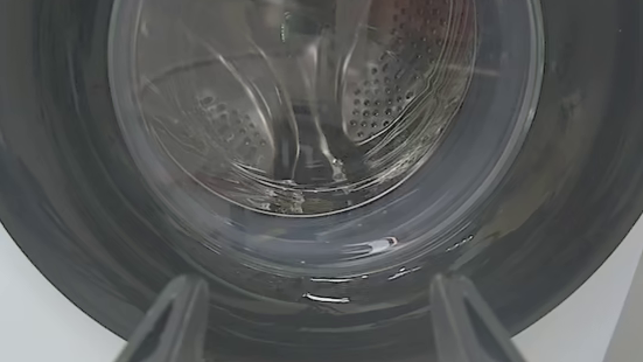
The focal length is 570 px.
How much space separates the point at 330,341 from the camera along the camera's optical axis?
0.459 metres

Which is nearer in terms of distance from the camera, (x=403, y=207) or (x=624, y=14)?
(x=624, y=14)

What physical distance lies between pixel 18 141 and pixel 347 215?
0.269m

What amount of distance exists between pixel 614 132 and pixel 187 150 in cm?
32.3

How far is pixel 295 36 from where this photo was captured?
465 millimetres

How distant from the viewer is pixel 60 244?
0.413 m

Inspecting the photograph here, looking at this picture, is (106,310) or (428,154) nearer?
(106,310)

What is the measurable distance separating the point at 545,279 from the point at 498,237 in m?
0.050

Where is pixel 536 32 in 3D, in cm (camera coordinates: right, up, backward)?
(14.7, 10.2, -40.8)

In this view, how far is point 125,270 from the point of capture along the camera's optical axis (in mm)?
427

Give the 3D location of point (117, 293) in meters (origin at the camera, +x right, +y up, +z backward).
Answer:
(-0.156, -0.086, -0.430)

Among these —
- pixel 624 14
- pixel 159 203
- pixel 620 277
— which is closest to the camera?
pixel 624 14

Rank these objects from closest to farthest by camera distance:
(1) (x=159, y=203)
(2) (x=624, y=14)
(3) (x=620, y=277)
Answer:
(2) (x=624, y=14) < (1) (x=159, y=203) < (3) (x=620, y=277)

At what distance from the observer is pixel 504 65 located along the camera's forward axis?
452 mm

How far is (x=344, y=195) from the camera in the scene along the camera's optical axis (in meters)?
0.521

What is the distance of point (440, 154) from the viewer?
1.667ft

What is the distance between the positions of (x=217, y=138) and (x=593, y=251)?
313 millimetres

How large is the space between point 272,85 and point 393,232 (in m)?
0.160

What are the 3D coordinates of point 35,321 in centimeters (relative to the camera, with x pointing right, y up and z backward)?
(-24.3, -11.9, -47.6)

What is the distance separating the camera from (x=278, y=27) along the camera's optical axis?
0.459 m

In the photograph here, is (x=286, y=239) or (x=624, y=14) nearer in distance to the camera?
(x=624, y=14)

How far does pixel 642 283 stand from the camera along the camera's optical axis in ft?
3.488

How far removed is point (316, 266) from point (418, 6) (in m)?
0.221
